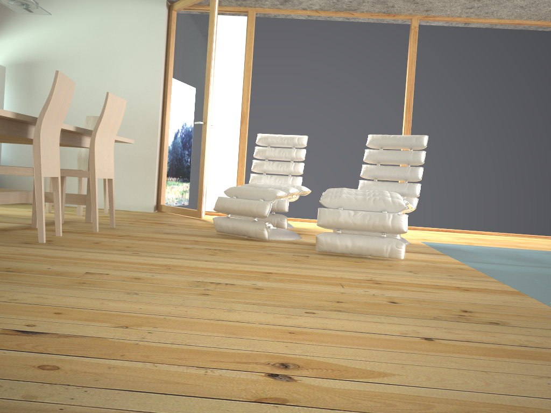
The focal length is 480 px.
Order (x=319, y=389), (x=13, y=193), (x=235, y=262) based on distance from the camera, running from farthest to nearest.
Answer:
(x=13, y=193)
(x=235, y=262)
(x=319, y=389)

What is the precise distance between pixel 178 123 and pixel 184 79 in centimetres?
50

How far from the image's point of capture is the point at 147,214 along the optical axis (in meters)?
5.15

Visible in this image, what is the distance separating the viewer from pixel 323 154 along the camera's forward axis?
5.55 metres

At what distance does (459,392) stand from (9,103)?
5920mm

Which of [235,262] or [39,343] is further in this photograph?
[235,262]

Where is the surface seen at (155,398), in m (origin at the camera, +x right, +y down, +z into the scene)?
(-0.24, 0.42, 0.96)

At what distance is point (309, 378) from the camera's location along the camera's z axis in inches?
43.8

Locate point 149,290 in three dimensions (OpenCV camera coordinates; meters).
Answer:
(-0.49, 0.38, 1.84)

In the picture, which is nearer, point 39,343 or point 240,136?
point 39,343

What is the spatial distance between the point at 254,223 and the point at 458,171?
9.81 ft

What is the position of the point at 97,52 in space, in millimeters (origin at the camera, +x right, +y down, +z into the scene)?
(-2059, -1619, 5523)

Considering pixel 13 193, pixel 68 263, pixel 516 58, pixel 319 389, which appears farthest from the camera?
pixel 516 58

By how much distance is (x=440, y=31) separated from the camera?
5.45 m

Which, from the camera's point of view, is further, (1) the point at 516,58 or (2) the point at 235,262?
(1) the point at 516,58

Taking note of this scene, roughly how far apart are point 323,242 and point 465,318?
137cm

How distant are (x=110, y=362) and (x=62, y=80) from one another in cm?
224

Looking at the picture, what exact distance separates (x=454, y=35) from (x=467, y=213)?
2047 millimetres

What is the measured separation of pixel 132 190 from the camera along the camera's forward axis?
553 cm

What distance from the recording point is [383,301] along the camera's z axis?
6.30ft

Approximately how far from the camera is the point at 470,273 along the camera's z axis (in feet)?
8.93

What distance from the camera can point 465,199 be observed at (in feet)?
18.0

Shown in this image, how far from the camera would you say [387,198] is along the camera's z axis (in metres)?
3.13
